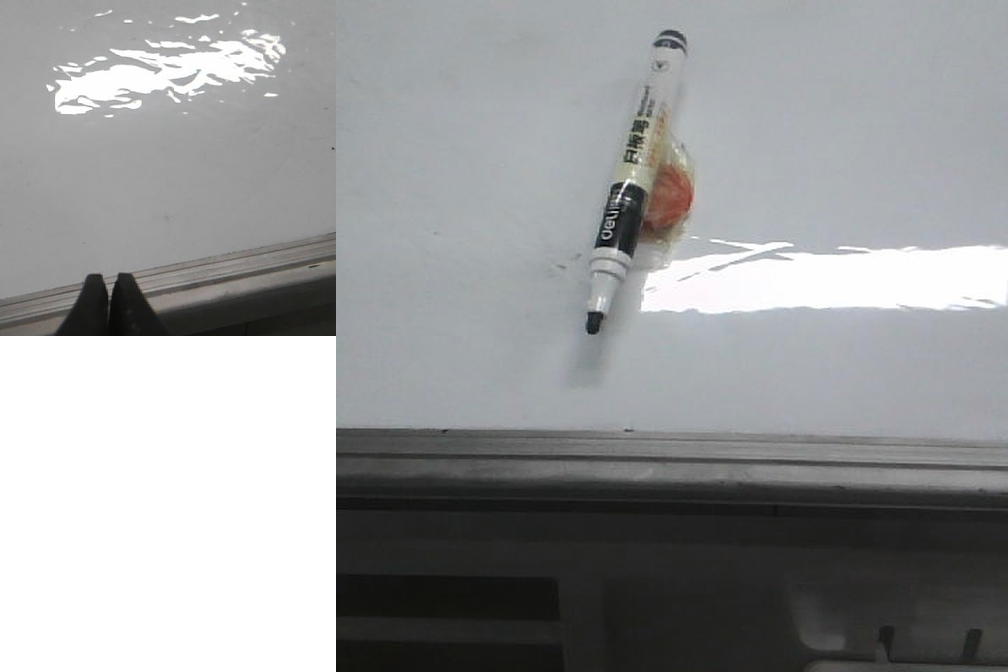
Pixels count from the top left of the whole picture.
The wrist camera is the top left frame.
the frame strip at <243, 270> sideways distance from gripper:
Right 5.7cm
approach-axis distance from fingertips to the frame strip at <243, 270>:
5.1cm
